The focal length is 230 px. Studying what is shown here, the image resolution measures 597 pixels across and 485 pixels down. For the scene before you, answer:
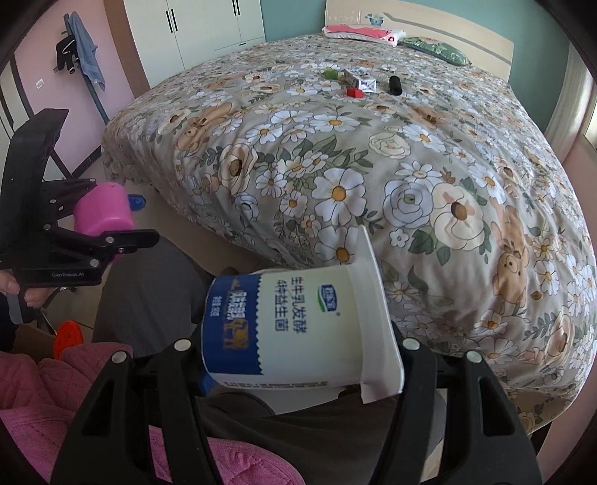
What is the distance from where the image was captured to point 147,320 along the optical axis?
29.5 cm

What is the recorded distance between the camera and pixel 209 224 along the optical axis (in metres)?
0.549

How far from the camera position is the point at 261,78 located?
0.557 meters

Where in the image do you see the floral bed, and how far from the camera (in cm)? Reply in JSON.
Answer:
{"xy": [410, 168], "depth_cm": 26.8}

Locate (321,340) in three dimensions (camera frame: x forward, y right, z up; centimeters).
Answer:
(6.6, 0.8, -3.0)

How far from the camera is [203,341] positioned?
70 mm

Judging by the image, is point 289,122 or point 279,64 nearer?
point 289,122

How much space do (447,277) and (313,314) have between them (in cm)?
22.7

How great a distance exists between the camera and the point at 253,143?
347mm

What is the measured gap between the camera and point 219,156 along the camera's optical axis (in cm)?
36.6

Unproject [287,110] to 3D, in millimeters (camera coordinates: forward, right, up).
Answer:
(388, -16, 259)

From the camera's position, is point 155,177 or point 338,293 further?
point 155,177

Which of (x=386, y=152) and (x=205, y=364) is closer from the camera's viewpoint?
(x=205, y=364)

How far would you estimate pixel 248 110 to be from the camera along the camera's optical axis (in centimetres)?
39.8

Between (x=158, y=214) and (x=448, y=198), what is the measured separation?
1253mm

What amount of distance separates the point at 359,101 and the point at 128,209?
0.474 m

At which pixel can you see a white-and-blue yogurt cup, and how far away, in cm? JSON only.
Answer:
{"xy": [299, 328], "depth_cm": 6.8}

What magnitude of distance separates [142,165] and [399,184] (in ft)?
2.183

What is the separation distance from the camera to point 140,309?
0.971 ft
